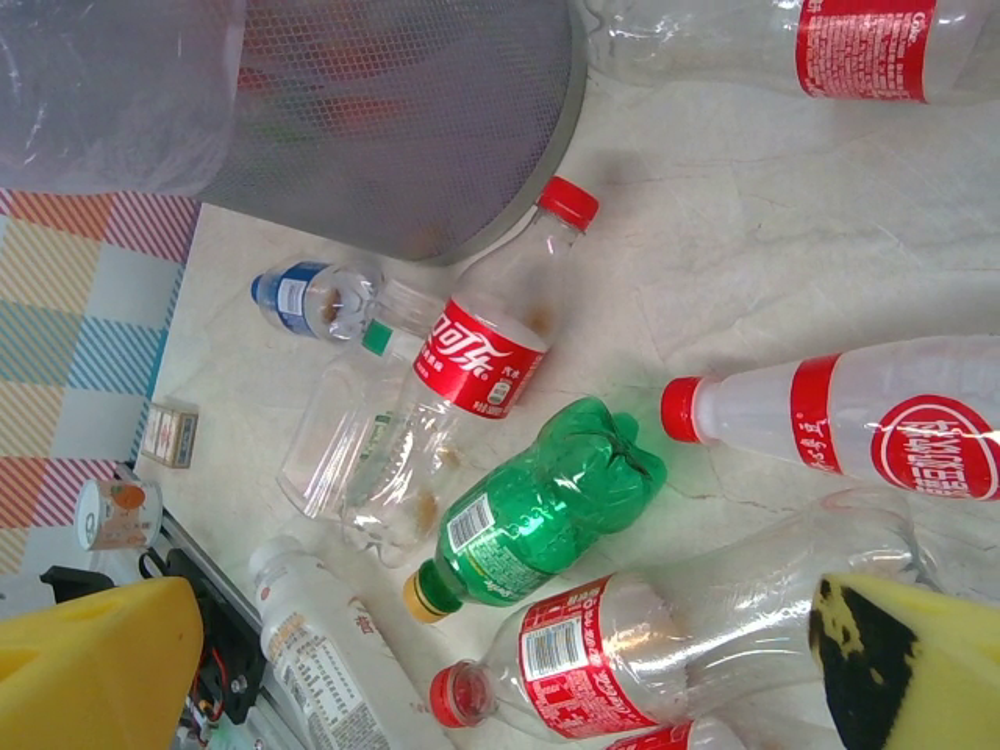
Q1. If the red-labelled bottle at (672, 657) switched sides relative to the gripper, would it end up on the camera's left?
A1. yes

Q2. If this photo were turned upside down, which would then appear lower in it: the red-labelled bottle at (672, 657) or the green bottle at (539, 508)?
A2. the green bottle

